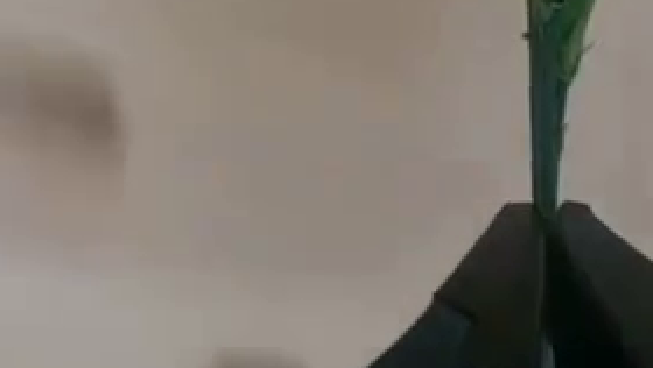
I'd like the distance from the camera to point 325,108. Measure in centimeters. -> 17.3 centimeters
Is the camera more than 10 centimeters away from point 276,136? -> yes
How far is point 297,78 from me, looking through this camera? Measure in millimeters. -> 170 millimeters
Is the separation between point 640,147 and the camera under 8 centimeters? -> no
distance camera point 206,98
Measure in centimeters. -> 17.2 centimeters
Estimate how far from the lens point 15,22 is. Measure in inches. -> 6.5 inches
